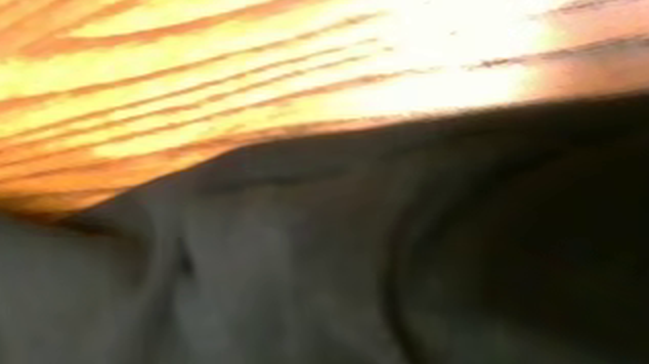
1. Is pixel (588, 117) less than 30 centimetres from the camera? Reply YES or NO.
YES
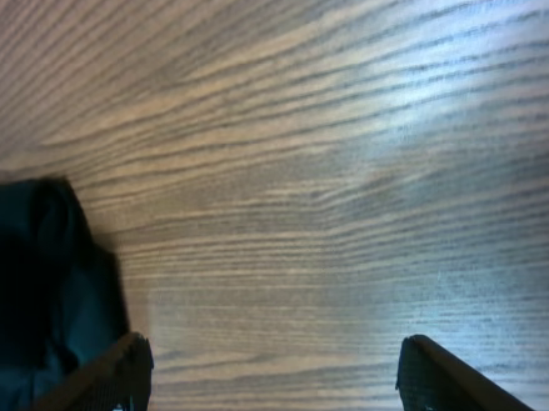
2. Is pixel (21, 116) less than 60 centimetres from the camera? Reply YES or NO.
YES
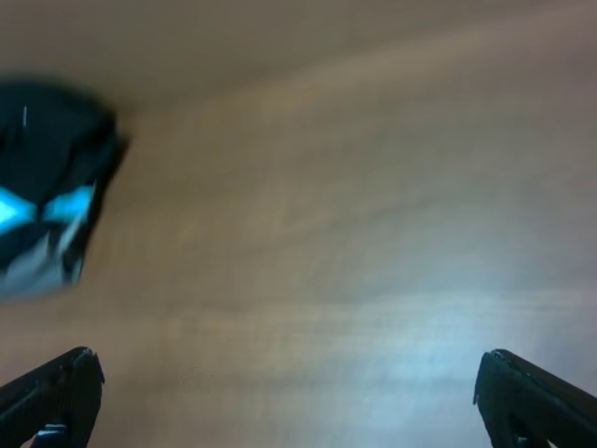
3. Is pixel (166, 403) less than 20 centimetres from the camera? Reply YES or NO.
NO
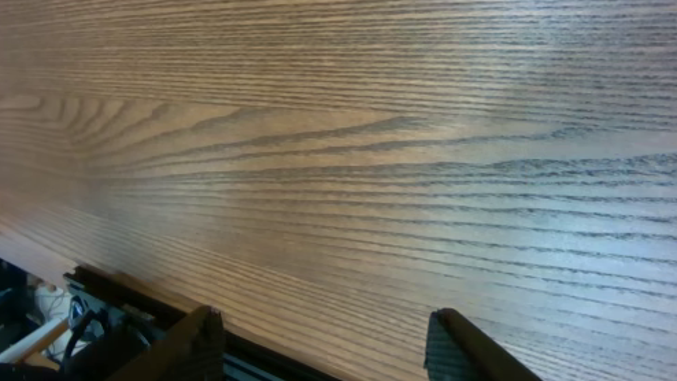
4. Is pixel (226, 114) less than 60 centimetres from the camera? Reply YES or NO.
YES
